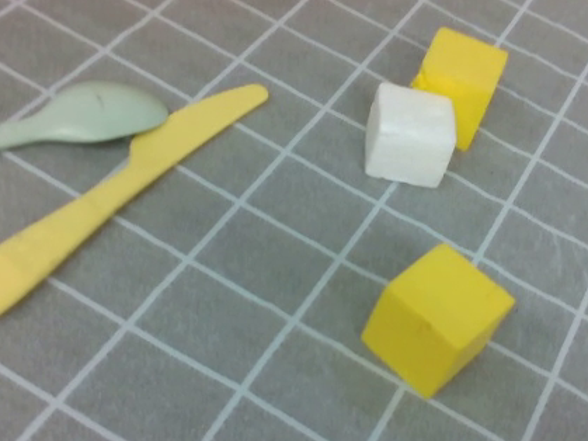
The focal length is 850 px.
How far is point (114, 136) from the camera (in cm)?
35.6
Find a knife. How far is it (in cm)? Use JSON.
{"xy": [7, 271], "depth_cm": 30.1}
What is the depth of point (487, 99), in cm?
38.5
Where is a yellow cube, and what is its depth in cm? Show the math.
Pixel: (438, 313)
Endpoints: (390, 365), (479, 269)
Size in the image = √((479 - 390)² + (365 - 269)²) = 131 px
Physical size ≈ 4.8 cm
Distance from the camera = focal length × physical size / size in the image = 850 × 4.8 / 131 = 31.1 cm
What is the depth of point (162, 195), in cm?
35.0
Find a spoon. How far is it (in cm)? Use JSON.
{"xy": [94, 110], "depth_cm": 35.7}
